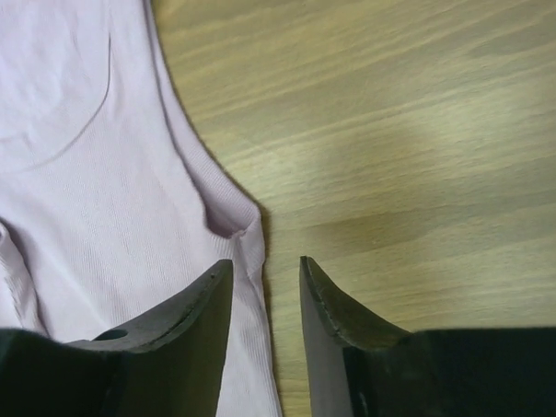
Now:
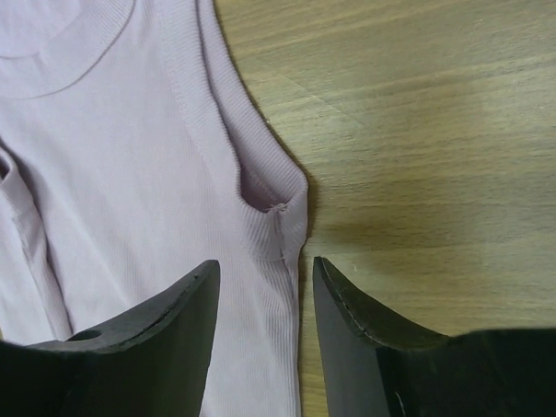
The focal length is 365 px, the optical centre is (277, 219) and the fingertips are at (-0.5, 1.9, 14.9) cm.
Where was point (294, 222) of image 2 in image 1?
[253, 244]
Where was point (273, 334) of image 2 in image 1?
[249, 346]
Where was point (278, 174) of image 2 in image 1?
[236, 208]
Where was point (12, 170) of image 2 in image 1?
[4, 235]
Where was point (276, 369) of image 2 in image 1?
[255, 379]
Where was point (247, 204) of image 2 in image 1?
[213, 233]
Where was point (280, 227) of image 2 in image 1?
[242, 250]
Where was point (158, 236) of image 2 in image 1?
[141, 274]
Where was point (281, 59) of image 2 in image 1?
[229, 121]
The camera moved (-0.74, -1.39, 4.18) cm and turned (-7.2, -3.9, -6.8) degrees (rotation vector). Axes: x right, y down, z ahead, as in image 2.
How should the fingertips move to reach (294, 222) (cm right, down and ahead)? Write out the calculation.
Match in image 1: (253, 244)
Lens distortion: small
Corrected for the turn = (253, 244) rotated by (7.2, 3.9, 6.8) degrees = (278, 197)
Disparity in y = 197 - 222 = -25 px
Pixels from centre = 197 - 219 = -22 px
Depth = (focal length · move down - pixels from centre · move ahead) / disparity = (365 · (-1.39) - (-22) · 4.18) / (-25) = (-507.35 - (-91.96)) / (-25) = -415.39 / (-25) = 16.6 cm
Right of the camera = (x - centre x) · depth / focal length = (294 - 277) · 16.6 / 365 = 0.8 cm
Down from the camera = (y - centre y) · depth / focal length = (222 - 219) · 16.6 / 365 = 0.1 cm
Offset = (right, down, depth) - fingertips = (0.8, 0.1, 16.6) - (-0.5, 1.9, 14.9) = (1.3, -1.8, 1.7) cm
Between the fingers? no
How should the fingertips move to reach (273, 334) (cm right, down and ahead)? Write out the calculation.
Match in image 1: (249, 346)
Lens distortion: small
Corrected for the turn = (249, 346) rotated by (7.2, 3.9, 6.8) degrees = (263, 294)
Disparity in y = 294 - 334 = -40 px
Pixels from centre = 294 - 219 = 75 px
Depth = (focal length · move down - pixels from centre · move ahead) / disparity = (365 · (-1.39) - 75 · 4.18) / (-40) = (-507.35 - 313.5) / (-40) = -820.85 / (-40) = 20.5 cm
Right of the camera = (x - centre x) · depth / focal length = (273 - 277) · 20.5 / 365 = -0.2 cm
Down from the camera = (y - centre y) · depth / focal length = (334 - 219) · 20.5 / 365 = 6.5 cm
Offset = (right, down, depth) - fingertips = (-0.2, 6.5, 20.5) - (-0.5, 1.9, 14.9) = (0.3, 4.6, 5.6) cm
Between the fingers? no
